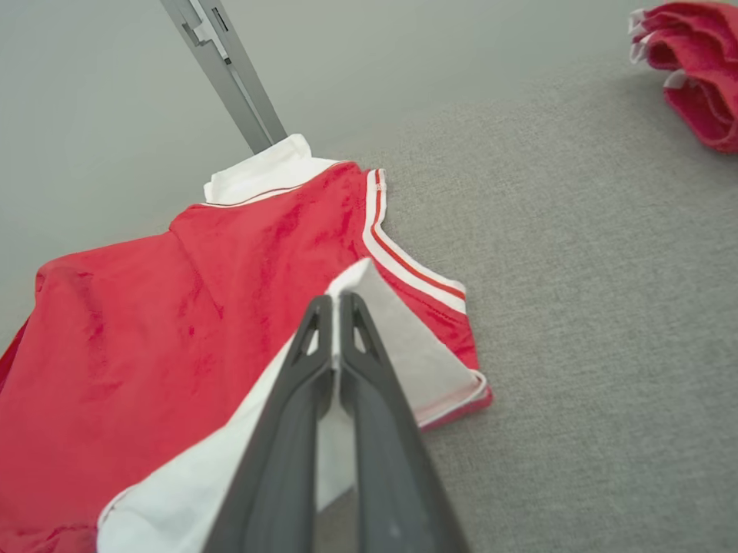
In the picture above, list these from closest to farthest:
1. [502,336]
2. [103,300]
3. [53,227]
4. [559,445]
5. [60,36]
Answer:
[559,445] → [502,336] → [103,300] → [60,36] → [53,227]

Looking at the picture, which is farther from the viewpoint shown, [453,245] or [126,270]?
[126,270]

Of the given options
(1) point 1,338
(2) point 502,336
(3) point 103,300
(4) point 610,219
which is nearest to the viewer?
(2) point 502,336

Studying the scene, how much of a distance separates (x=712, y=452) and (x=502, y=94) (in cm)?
32.4

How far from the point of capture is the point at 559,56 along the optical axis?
648 millimetres

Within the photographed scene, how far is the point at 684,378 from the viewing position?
170 mm

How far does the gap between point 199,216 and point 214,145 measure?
1.401ft

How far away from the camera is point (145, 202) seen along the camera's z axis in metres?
0.768

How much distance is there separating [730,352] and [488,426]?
105 millimetres

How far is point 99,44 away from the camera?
1.804 ft

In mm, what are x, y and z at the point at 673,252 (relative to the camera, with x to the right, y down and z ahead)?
(154, -12, 207)

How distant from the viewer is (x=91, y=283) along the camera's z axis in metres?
0.321

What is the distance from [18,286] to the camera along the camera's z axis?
441 millimetres

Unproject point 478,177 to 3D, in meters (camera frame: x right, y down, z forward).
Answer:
(0.079, -0.073, 0.288)

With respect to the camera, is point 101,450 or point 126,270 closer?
point 101,450

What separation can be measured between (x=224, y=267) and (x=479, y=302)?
19.0cm

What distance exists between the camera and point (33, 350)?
0.942 ft

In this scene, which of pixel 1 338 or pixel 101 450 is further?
pixel 1 338

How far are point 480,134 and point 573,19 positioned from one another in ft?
1.521

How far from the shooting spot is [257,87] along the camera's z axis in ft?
2.077

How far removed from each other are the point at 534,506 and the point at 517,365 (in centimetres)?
5.9

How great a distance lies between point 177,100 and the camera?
24.81 inches

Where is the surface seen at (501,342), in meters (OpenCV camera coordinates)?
(0.066, 0.033, 0.200)
